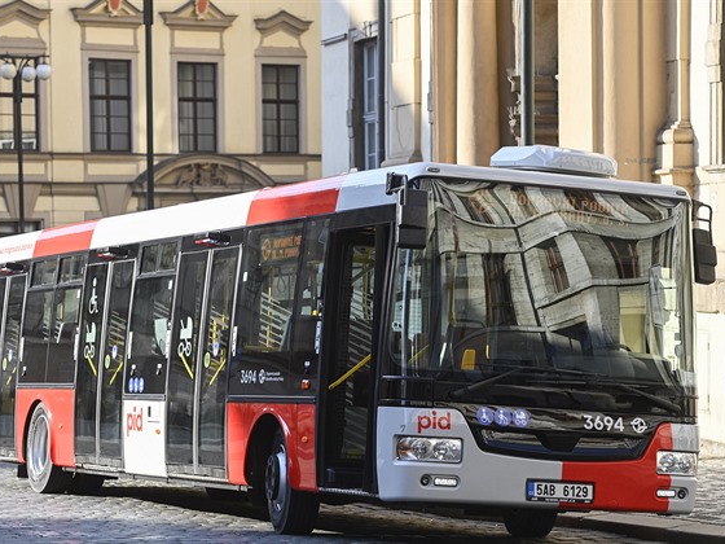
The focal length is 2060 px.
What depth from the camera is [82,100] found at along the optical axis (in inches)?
2379

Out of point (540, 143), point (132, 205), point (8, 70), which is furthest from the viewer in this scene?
point (132, 205)

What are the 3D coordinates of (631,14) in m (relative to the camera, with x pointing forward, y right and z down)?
(23.97, 3.12, -2.99)

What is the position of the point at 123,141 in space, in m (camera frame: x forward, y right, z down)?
(61.02, -7.07, -3.85)

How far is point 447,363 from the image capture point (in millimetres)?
13884

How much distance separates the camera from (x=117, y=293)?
19700mm

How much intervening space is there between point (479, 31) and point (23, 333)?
8.74 m

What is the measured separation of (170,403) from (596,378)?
5037 mm

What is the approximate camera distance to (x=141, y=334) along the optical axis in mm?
18904

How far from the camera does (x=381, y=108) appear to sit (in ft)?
102

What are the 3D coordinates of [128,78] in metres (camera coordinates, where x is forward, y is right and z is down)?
(61.18, -6.93, -5.74)

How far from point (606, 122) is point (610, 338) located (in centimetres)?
1022

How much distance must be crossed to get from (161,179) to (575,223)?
153 feet

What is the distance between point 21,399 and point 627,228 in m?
9.66

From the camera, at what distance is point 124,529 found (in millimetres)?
16076

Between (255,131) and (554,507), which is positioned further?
(255,131)

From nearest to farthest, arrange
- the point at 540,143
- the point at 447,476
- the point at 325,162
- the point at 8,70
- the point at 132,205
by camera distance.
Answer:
the point at 447,476, the point at 540,143, the point at 325,162, the point at 8,70, the point at 132,205

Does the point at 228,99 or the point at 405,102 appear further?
the point at 228,99

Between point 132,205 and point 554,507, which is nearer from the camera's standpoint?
point 554,507

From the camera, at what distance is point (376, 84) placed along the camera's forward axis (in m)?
31.4

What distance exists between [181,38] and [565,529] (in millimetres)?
46317

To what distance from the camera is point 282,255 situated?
1606 centimetres

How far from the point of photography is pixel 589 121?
24550 mm
